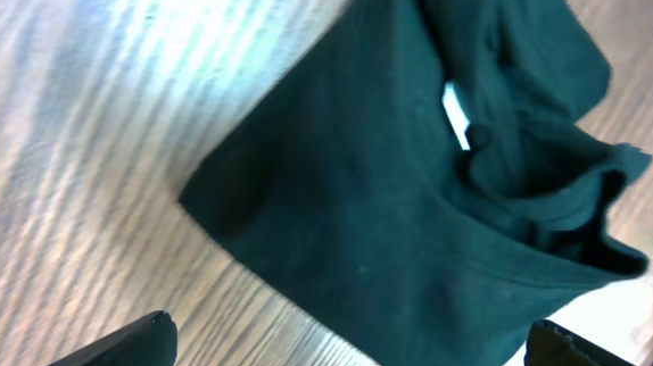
Along the direction of approach, how far does the black fabric at 428,241 lie ahead of the tips? Reply in plain English.
Answer: That'd be 2.2 inches.
Align with the black fabric at 428,241: left or right? Reply in plain English.
Answer: I'd say right.
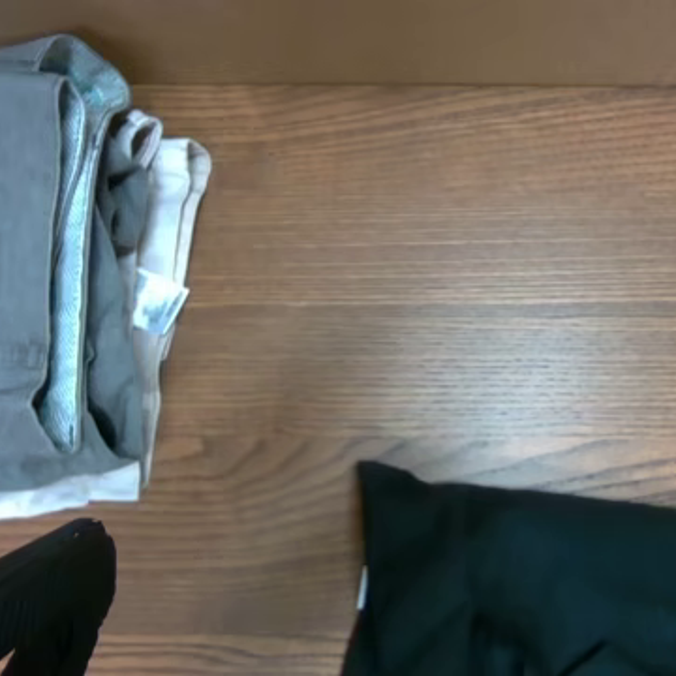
Along the direction of approach, how far does the black fabric at 530,583 lie ahead of the tips? Reply in plain English.
Answer: That'd be 8.1 inches.
Align with the black fabric at 530,583: left or right? Reply in plain English.
Answer: I'd say right.
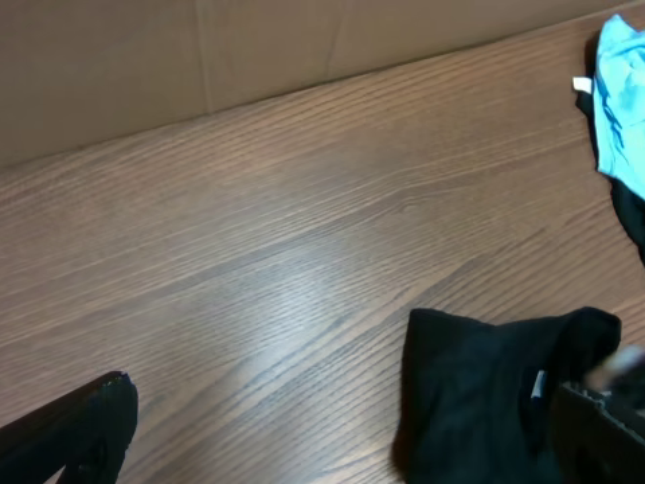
Along the direction of approach, how far does the black fabric at 473,417 lie ahead of the tips? Reply in plain English.
Answer: That'd be 8.0 inches.
Align with the black fabric at 473,417: left or right? Reply in plain English.
Answer: I'd say right.
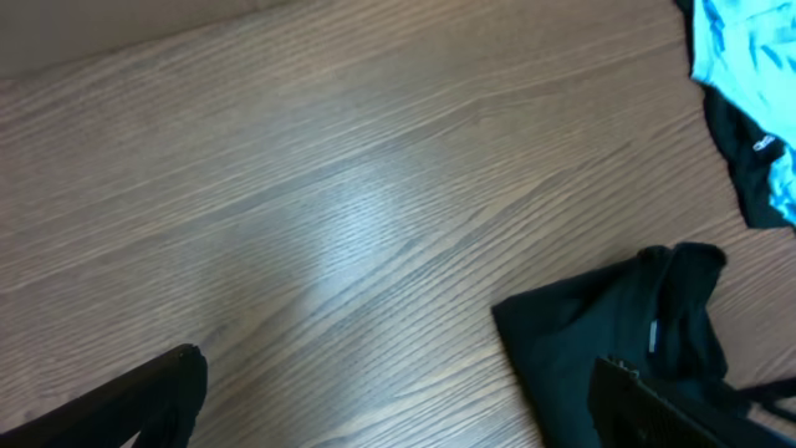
Along the direction of approach, how far does the black fabric at 578,321 lie ahead of the tips? Reply in plain English.
Answer: That'd be 7.6 inches.
Align with the black fabric at 578,321: left or right? Reply in plain English.
Answer: I'd say right.
